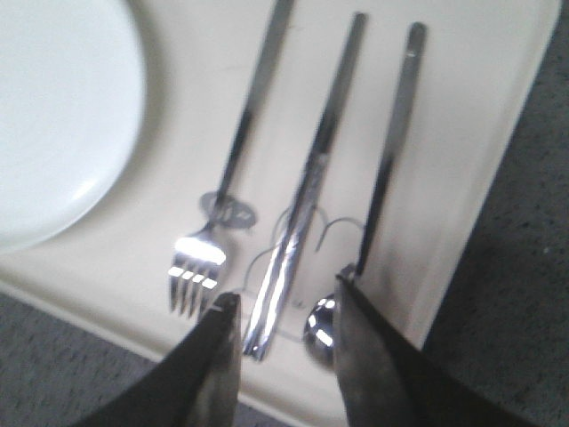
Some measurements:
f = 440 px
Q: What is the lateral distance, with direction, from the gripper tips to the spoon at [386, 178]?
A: About 4.9 cm to the right.
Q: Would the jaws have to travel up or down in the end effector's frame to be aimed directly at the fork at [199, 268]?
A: Move the gripper down.
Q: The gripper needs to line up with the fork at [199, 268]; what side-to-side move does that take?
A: Something like 4.7 cm to the left.
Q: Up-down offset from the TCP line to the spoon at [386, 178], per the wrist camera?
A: Looks like 0.4 cm up.
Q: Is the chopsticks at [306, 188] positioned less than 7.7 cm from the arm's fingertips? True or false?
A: False.
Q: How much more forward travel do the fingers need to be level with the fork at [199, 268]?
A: The fork at [199, 268] is 10.5 cm ahead.
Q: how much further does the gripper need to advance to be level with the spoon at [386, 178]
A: Roughly 11.6 cm ahead of the tips.
